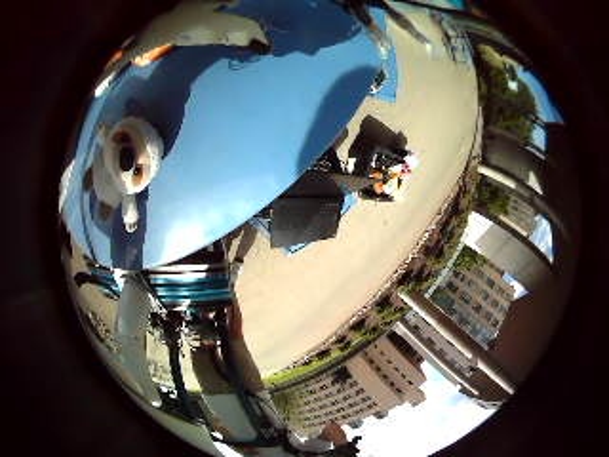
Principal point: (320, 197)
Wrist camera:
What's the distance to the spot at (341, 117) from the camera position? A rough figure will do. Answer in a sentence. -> The camera sees the spot at (341, 117) at a depth of 0.22 m.
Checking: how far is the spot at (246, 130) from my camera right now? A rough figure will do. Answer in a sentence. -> Relative to the camera, the spot at (246, 130) sits at a depth of 0.17 m.
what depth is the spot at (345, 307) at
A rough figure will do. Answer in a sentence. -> Looking through the camera, the spot at (345, 307) is about 2.72 m away.
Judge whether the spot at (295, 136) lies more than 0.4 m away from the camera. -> no
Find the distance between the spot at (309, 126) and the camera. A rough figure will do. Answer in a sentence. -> The z-distance from the camera to the spot at (309, 126) is 0.21 m.
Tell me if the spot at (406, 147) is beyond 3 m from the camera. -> no
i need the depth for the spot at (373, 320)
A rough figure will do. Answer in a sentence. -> The z-distance from the camera to the spot at (373, 320) is 3.95 m.
